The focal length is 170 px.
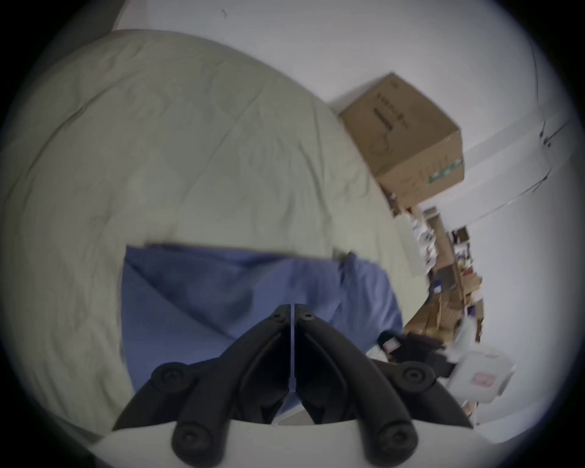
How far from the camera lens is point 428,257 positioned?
24.31 inches

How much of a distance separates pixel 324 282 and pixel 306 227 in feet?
0.291

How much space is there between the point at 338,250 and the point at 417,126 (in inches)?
30.10

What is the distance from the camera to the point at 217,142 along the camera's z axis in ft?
0.697

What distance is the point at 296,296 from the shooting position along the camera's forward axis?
187 mm

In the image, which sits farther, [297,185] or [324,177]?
[324,177]

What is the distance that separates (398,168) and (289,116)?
0.552 meters

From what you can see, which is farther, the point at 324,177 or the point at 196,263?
the point at 324,177

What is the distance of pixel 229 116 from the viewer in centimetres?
24.9

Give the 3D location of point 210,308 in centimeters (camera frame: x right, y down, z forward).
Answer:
(-7.0, 6.3, 13.0)

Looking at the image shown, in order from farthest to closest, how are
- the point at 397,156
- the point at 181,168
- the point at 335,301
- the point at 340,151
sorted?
1. the point at 397,156
2. the point at 340,151
3. the point at 335,301
4. the point at 181,168

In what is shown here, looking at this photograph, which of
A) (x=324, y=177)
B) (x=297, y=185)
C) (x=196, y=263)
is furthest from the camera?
(x=324, y=177)

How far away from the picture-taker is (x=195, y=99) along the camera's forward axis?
0.213 metres

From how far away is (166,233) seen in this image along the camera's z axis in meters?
0.134

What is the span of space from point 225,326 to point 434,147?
88.7cm

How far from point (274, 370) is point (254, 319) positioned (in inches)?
3.16

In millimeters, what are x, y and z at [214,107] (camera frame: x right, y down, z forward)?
(-140, -227, 234)

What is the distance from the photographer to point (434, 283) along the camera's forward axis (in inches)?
29.64

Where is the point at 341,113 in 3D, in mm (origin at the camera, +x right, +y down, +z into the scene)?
(327, -812, 943)

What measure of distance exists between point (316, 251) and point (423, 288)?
0.753 metres

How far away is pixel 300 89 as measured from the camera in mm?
630

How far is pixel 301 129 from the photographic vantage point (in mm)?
400

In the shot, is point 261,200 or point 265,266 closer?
point 265,266
